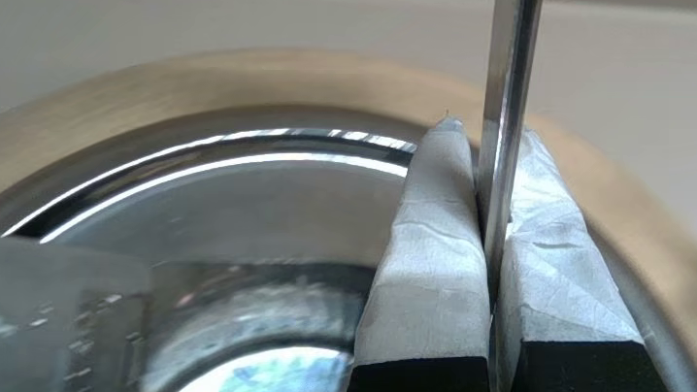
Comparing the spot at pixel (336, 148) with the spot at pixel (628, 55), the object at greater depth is the spot at pixel (628, 55).
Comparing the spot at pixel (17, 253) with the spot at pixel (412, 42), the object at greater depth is the spot at pixel (412, 42).
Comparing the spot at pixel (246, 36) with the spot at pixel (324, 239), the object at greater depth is the spot at pixel (246, 36).
